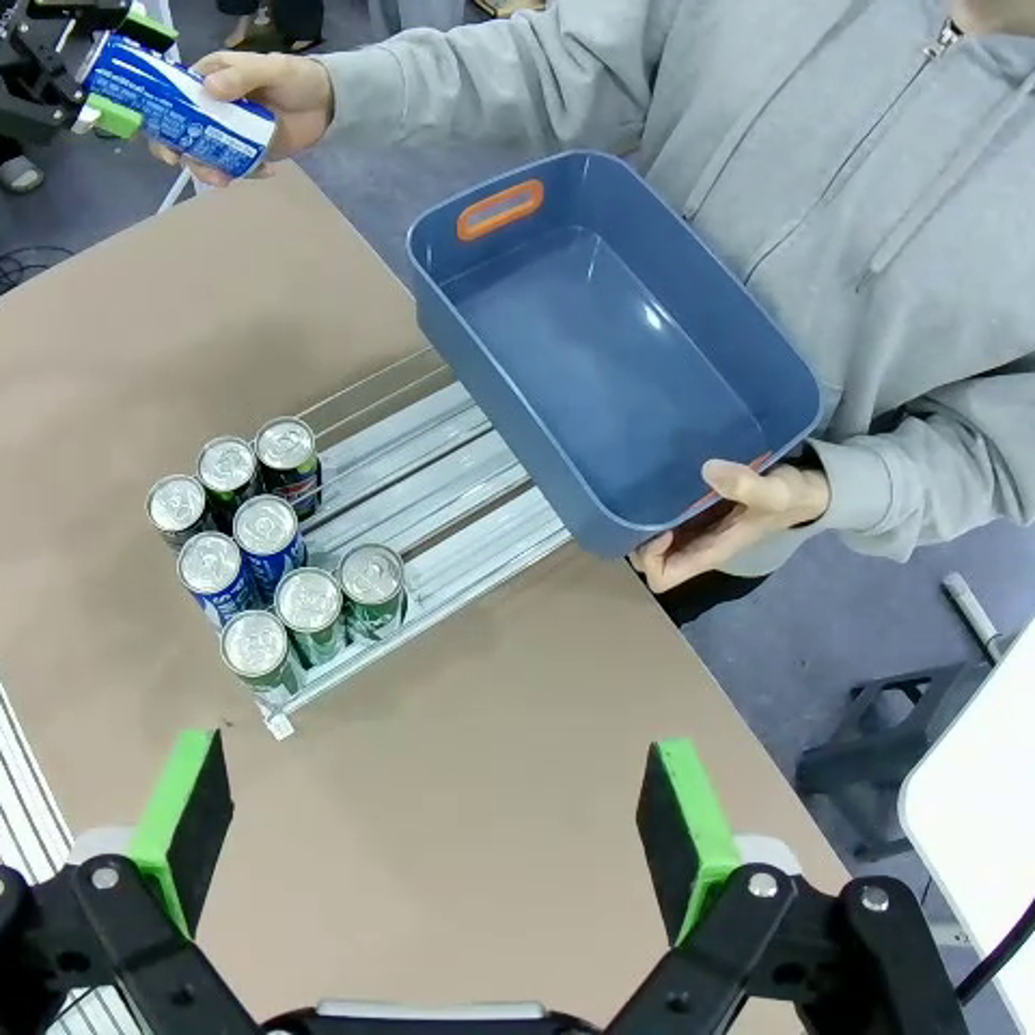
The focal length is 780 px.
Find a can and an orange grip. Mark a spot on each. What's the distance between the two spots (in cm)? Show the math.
Can: at (309, 594), depth ≈ 58.6 cm
Orange grip: at (492, 214), depth ≈ 56.0 cm
Gap in the image plane ≈ 32.4 cm
Depth gap = 58.6 - 56.0 = 2.6 cm
Distance = sqrt(gap in the image plane^2 + depth gap^2) = sqrt(32.4^2 + 2.6^2) = 32.5 cm
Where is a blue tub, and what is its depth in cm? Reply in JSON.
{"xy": [617, 354], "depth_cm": 58.6}
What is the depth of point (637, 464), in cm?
55.5
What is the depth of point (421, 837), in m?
0.650
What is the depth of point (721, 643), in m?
1.670
